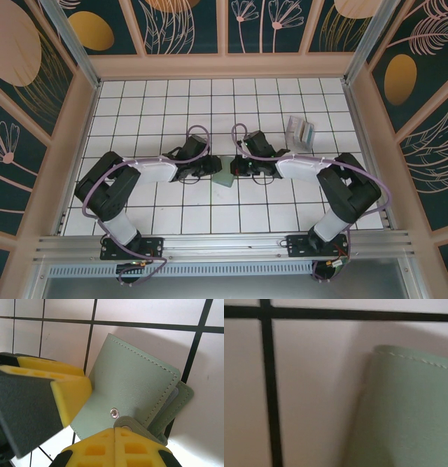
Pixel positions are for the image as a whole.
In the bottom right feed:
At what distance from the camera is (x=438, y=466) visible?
0.100m

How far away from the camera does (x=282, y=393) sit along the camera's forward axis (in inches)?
3.69

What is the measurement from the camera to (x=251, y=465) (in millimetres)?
90

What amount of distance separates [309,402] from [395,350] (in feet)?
0.109

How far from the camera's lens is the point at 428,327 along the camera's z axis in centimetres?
12.2

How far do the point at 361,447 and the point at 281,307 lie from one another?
0.050 meters

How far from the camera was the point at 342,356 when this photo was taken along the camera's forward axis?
103 millimetres

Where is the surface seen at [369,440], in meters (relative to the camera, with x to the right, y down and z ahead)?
(0.011, 0.018, 0.095)

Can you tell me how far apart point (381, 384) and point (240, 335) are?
0.148 ft

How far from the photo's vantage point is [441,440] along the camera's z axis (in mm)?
99

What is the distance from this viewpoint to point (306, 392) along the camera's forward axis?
0.097 metres

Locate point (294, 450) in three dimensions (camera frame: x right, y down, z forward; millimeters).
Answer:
(-13, 22, 97)

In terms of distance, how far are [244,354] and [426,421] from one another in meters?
0.061

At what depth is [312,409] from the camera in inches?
3.88

